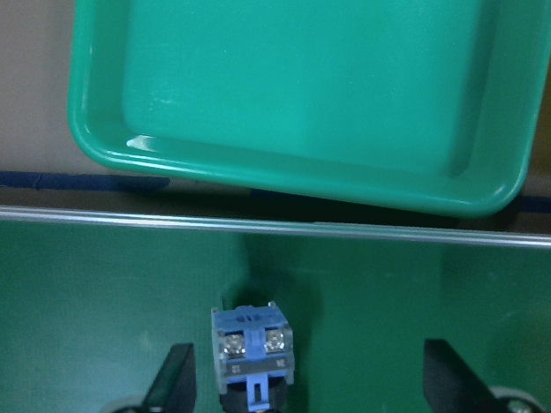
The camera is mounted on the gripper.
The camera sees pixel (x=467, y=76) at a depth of 237 millimetres.
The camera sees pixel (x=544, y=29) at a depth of 212 millimetres.
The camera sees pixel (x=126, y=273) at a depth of 190 millimetres.
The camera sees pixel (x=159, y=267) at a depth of 190 millimetres.
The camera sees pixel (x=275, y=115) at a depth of 244 millimetres.
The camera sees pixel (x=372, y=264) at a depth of 187 millimetres.
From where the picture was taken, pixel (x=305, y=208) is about 252 millimetres away.
